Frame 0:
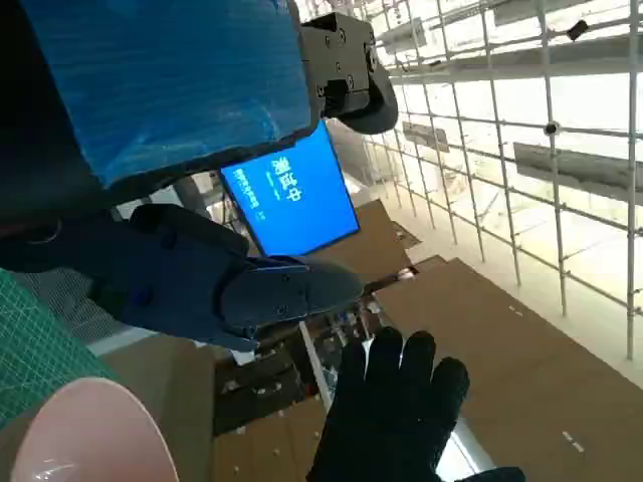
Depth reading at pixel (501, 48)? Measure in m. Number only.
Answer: 2.91
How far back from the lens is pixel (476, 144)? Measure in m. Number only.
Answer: 3.65
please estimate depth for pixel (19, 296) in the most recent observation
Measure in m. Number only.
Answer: 0.39
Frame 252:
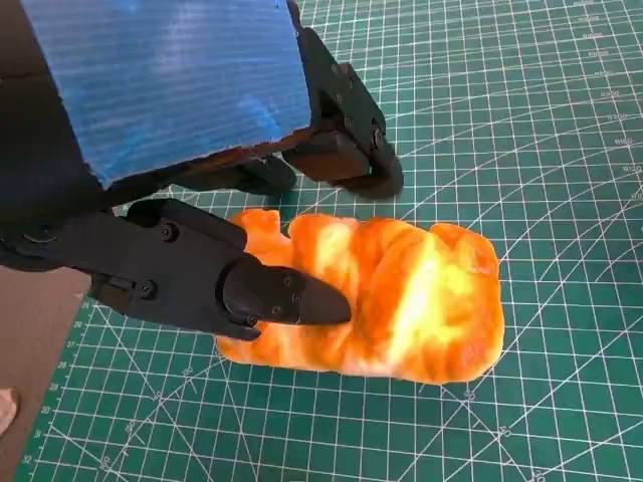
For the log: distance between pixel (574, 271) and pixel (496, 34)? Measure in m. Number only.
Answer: 0.14
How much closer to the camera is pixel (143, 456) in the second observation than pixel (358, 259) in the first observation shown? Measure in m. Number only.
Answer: 3.67
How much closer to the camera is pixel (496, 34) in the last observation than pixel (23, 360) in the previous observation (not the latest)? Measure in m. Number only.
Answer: 0.15
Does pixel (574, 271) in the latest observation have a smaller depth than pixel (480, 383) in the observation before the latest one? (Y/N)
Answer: Y
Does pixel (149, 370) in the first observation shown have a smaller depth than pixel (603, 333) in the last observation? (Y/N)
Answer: N
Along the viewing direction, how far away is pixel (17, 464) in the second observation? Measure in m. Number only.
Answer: 0.17
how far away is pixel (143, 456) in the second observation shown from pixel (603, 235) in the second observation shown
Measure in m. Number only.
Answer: 0.20
